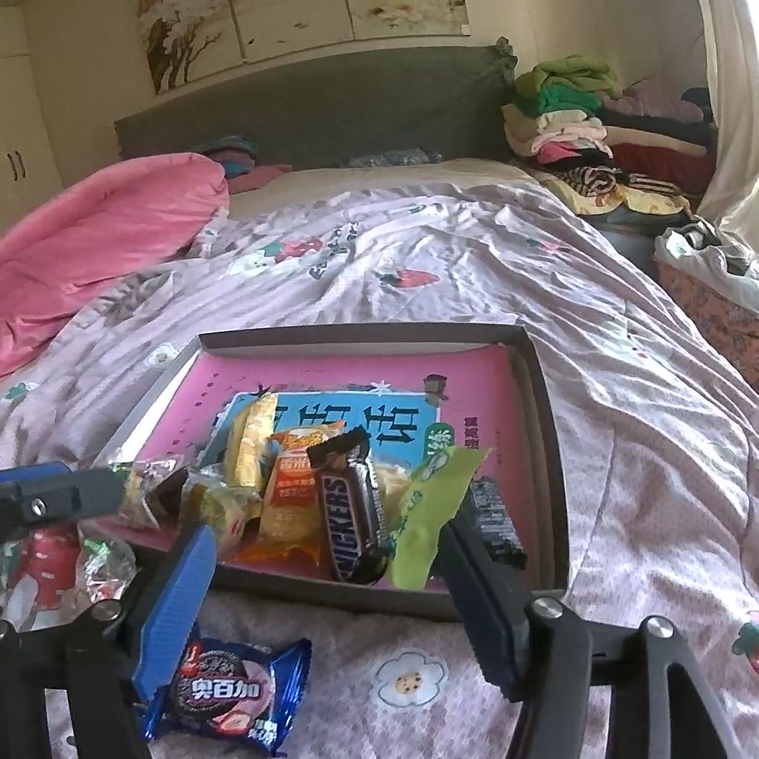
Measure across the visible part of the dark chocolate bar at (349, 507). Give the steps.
True span ~ 2.9 cm
Endpoints: (322, 513), (380, 502)
Span in pixels = sqrt((380 - 322)**2 + (513 - 502)**2) = 59 px
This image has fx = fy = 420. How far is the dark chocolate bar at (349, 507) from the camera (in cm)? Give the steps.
Distance from the camera = focal length * true span / span in pixels = 420 * 2.9 / 59 = 20.6 cm
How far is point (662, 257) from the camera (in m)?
0.948
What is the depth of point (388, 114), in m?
1.543
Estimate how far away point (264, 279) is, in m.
0.544
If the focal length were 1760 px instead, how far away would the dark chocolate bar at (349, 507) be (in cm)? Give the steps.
Distance from the camera = focal length * true span / span in pixels = 1760 * 2.9 / 59 = 86.5 cm
